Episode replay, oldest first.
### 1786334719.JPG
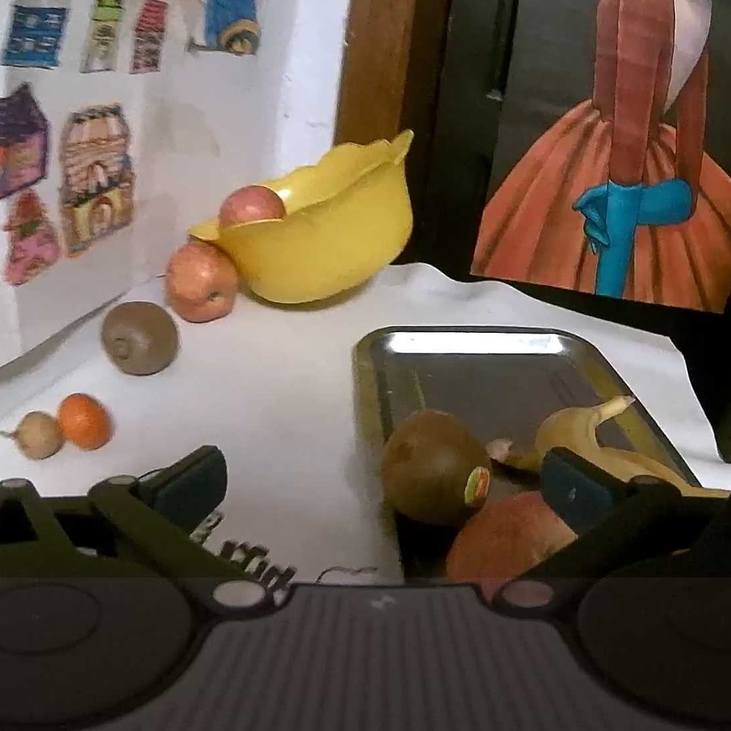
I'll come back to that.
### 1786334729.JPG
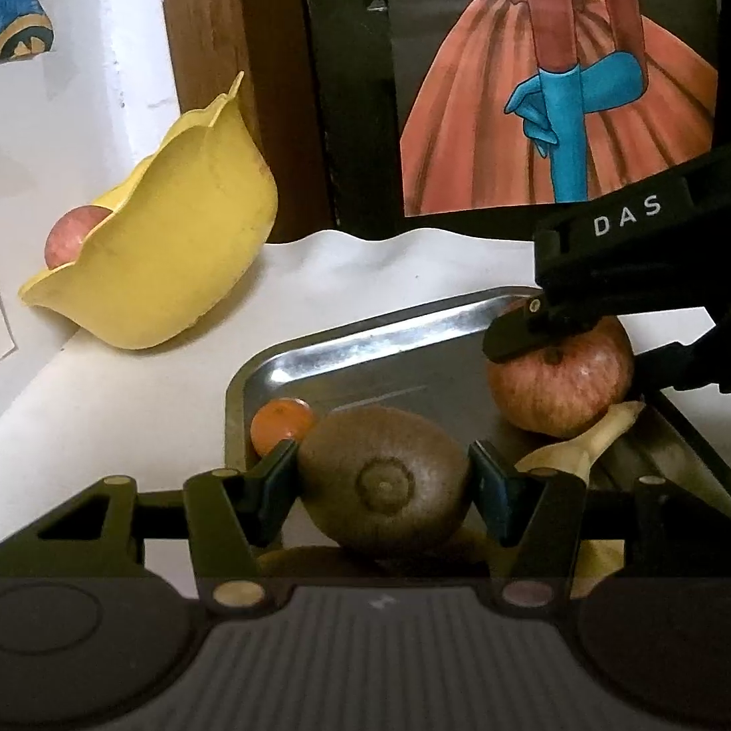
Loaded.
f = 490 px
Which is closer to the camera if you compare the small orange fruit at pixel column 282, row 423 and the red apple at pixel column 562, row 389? In this photo, of the small orange fruit at pixel column 282, row 423 and the red apple at pixel column 562, row 389, the one closer to the camera is the red apple.
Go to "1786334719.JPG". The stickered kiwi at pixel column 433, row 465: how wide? The real width of the stickered kiwi at pixel column 433, row 465 is roughly 5.1 centimetres.
